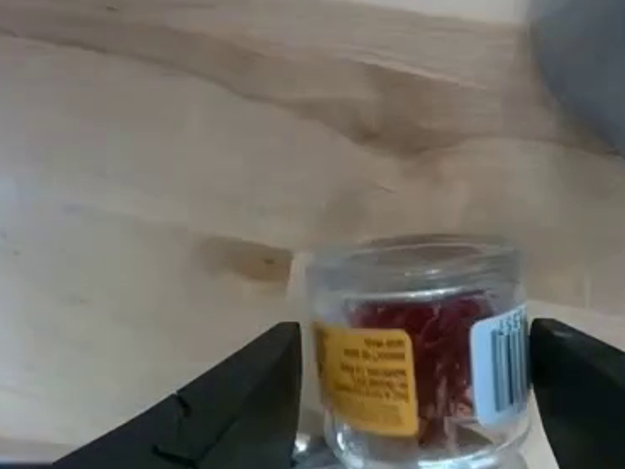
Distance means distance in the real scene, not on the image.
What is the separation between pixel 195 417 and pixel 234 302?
6.5cm

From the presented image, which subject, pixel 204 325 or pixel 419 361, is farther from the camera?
pixel 204 325

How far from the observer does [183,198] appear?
131 millimetres

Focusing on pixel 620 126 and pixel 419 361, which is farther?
pixel 620 126

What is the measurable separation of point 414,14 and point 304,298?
6.9cm

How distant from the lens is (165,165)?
5.16 inches

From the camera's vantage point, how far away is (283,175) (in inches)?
5.05

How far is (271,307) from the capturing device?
0.433 ft

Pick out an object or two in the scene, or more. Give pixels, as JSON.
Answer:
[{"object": "small glass jar", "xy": [415, 386]}]

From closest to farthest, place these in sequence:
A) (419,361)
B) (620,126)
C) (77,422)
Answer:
(419,361) → (620,126) → (77,422)

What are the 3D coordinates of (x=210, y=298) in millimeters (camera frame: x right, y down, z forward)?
(-24, 15, 134)

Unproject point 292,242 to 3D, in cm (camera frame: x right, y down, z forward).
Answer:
(-0.4, 0.2, 13.0)

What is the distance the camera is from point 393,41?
0.400 feet

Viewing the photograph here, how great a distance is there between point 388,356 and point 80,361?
0.278 ft

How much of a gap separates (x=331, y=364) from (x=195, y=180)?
57mm

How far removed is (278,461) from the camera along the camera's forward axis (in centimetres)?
8.7

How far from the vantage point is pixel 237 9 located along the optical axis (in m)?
0.12

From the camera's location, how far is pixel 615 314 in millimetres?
123
